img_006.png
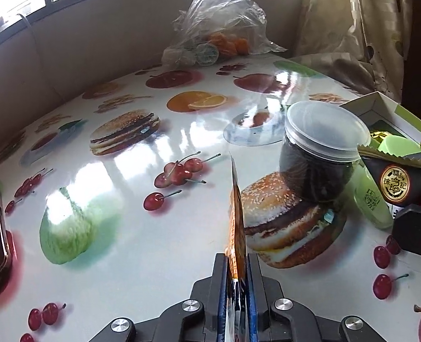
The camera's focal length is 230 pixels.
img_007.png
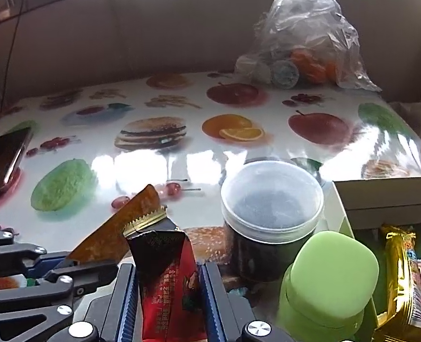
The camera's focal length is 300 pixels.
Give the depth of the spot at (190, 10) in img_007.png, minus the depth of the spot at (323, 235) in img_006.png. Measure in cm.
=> 36.6 cm
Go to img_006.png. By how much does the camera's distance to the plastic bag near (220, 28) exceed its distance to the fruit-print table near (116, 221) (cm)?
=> 19.7 cm
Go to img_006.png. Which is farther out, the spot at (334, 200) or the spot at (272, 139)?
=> the spot at (272, 139)
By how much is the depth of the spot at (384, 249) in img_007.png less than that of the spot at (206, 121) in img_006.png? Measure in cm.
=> 5.7 cm
